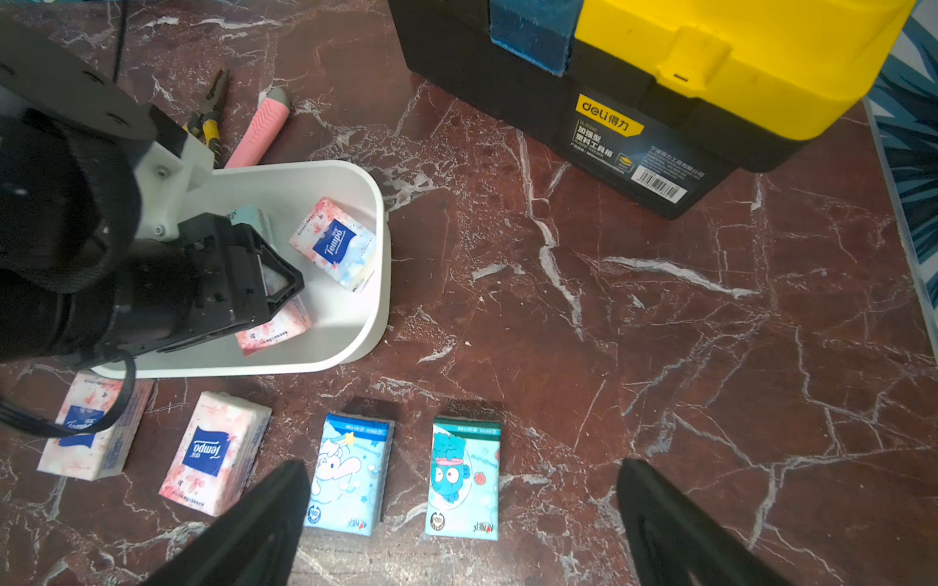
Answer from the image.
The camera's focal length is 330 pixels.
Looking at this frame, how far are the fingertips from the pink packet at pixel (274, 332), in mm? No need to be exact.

Something like 245 mm.

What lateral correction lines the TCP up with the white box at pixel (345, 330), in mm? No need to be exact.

It comes to 108 mm to the left.

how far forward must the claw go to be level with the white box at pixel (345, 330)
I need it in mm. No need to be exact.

That'd be 191 mm.

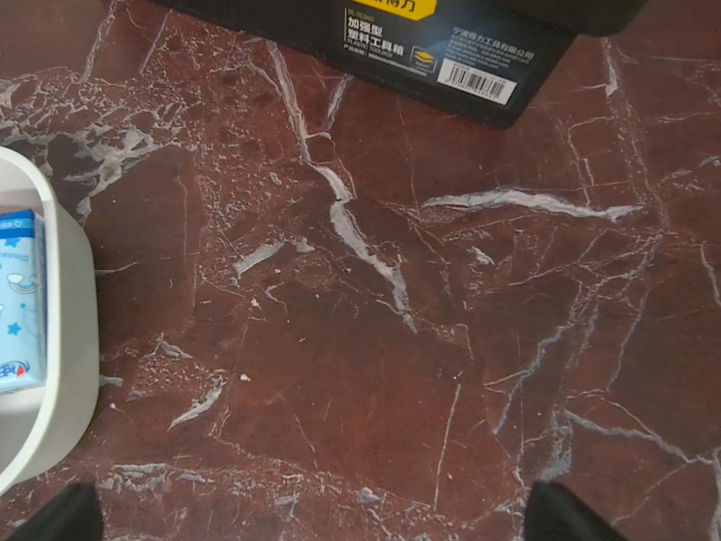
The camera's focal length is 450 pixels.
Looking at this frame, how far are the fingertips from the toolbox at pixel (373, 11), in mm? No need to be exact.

Something like 233 mm.

